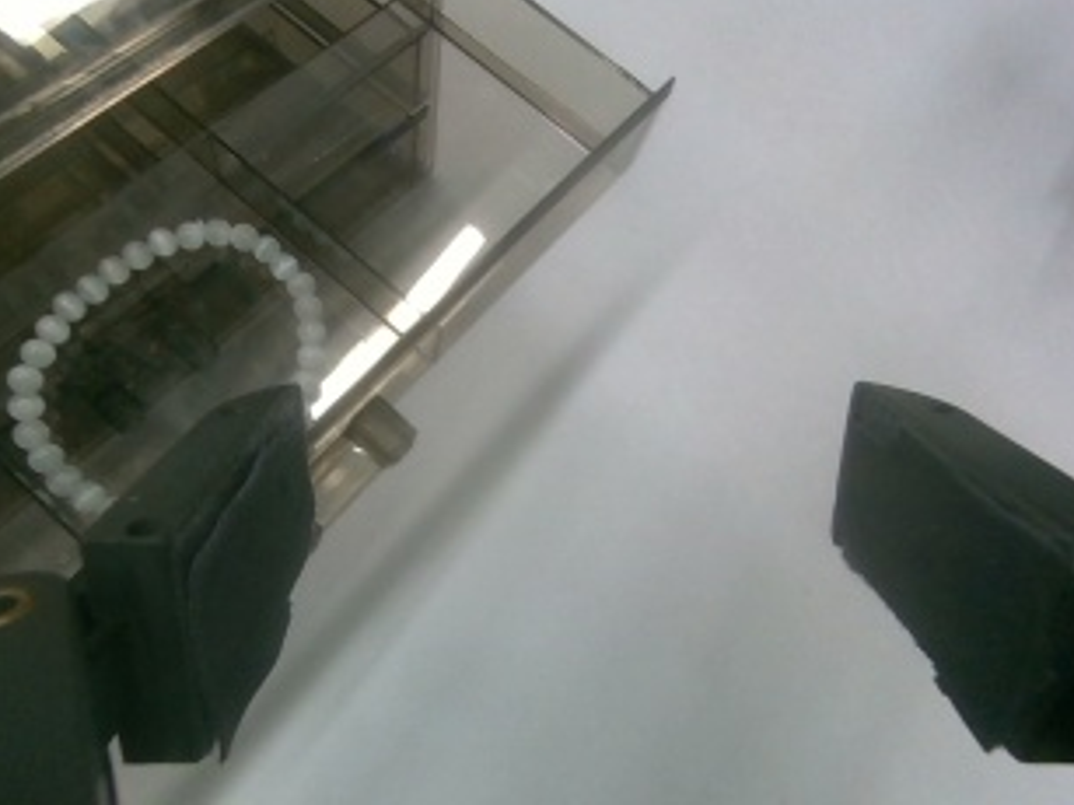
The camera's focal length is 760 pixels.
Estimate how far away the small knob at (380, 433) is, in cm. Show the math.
Physical size ≈ 1.2 cm
Edge pixels: (360, 413), (404, 457)
Size in pixels = √((404 − 360)² + (457 − 413)²) = 62 px
Depth = focal length × physical size / size in pixels = 760 × 1.2 / 62 = 14.7 cm
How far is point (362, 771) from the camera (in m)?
0.19
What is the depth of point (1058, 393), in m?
0.27
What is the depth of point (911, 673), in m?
0.23
